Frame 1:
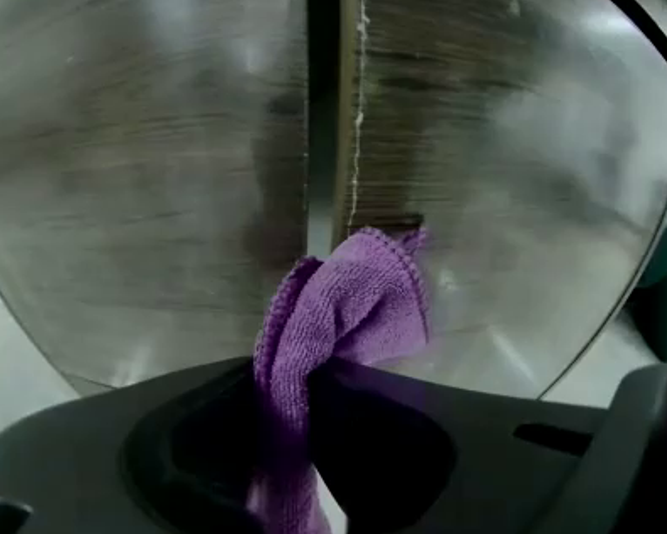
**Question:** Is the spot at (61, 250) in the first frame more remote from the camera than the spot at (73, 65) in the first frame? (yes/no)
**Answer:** Yes

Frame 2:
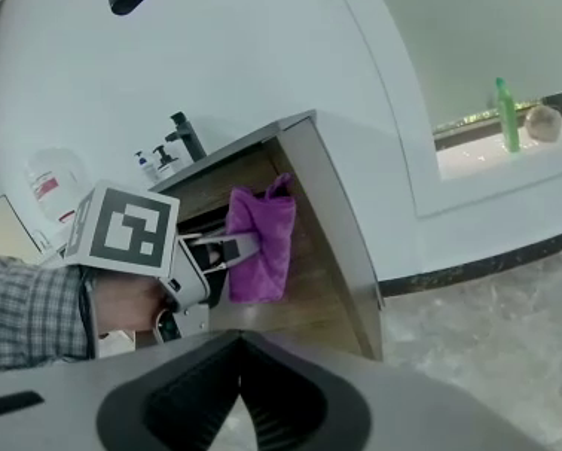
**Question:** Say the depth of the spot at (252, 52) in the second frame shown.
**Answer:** Roughly 57.2 cm

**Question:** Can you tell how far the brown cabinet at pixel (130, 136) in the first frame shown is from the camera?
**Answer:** Roughly 10.0 cm

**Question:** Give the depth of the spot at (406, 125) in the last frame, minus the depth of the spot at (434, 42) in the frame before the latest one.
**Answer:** 53.1 cm

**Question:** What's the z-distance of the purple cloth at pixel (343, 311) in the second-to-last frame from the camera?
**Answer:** Roughly 9.8 cm

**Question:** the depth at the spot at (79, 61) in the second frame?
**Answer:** Roughly 62.9 cm

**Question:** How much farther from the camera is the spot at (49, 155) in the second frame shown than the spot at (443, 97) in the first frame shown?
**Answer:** 75.7 cm

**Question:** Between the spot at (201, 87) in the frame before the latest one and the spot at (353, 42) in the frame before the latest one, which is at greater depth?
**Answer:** The spot at (201, 87) in the frame before the latest one

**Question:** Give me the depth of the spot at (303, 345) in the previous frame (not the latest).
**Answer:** Roughly 8.8 cm

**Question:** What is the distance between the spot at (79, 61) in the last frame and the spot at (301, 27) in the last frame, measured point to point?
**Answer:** Roughly 101.0 cm

